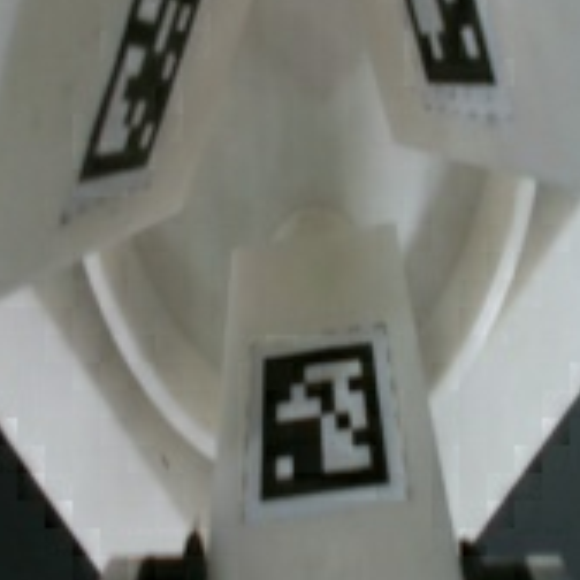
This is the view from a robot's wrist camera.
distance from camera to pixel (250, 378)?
Around 3.4 inches.
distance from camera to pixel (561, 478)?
Around 6.3 inches.
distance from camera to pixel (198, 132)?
Around 4.5 inches.
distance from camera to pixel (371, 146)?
Around 5.4 inches.
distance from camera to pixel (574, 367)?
Around 4.8 inches.
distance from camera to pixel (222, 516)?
Around 2.9 inches.
